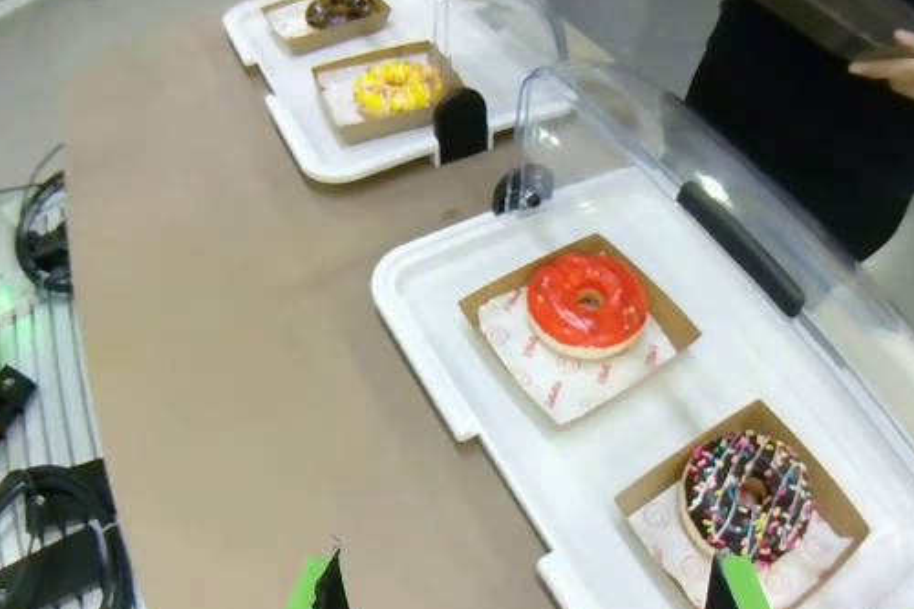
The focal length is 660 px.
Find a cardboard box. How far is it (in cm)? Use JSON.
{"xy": [315, 39], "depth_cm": 71.1}
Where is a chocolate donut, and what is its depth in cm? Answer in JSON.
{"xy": [750, 502], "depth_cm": 41.6}
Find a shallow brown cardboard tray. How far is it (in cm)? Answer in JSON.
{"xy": [838, 511], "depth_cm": 42.4}
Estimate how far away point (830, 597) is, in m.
0.395
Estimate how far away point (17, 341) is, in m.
0.667
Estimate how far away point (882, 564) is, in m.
0.411
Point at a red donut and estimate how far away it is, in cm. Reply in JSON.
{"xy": [587, 299], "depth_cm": 50.3}
